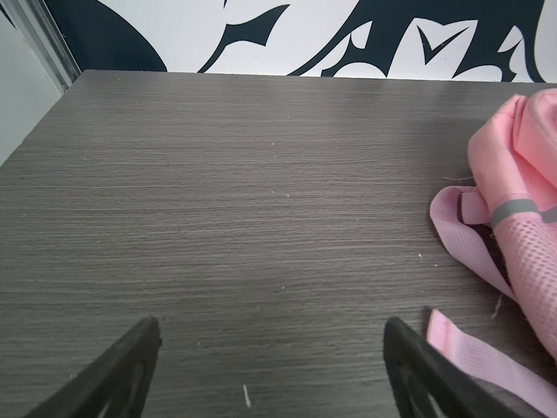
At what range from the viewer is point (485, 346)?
0.163 m

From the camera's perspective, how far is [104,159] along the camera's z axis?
0.774 feet

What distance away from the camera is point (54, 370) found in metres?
0.133

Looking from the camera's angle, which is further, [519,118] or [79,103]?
[79,103]

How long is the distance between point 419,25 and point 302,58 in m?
0.186

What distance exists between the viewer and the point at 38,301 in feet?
0.499

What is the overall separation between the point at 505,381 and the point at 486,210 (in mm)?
113

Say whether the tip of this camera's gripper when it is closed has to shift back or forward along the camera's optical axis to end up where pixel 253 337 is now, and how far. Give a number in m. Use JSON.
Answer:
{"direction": "forward", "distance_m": 0.058}

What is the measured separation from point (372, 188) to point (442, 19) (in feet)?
1.073

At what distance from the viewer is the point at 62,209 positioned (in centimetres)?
19.5

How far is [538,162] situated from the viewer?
0.182m

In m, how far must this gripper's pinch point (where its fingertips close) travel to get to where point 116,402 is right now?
0.053

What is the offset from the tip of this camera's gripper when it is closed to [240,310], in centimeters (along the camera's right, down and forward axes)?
(-2.1, 1.8, 6.6)

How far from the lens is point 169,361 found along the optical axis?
0.141 m

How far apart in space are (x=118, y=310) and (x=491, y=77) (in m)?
0.635

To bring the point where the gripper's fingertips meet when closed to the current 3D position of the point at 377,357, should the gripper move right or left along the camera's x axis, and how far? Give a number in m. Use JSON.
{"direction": "right", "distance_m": 0.068}

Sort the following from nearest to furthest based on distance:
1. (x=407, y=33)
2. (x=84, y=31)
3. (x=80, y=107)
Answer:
(x=80, y=107), (x=84, y=31), (x=407, y=33)

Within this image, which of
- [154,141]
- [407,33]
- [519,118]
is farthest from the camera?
[407,33]

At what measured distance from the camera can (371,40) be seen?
1.237ft

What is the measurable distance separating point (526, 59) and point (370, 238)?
0.492 meters

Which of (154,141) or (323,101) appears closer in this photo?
(154,141)

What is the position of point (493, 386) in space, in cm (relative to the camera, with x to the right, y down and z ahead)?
(12.9, 10.0, 15.1)

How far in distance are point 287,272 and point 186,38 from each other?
0.368 m

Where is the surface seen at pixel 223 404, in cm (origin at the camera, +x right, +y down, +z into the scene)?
(-3.1, 10.2, 13.3)

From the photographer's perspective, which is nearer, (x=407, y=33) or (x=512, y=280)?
(x=512, y=280)

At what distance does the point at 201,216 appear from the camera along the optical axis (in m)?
0.203

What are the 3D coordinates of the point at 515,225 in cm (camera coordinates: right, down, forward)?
(15.8, 1.0, 16.5)
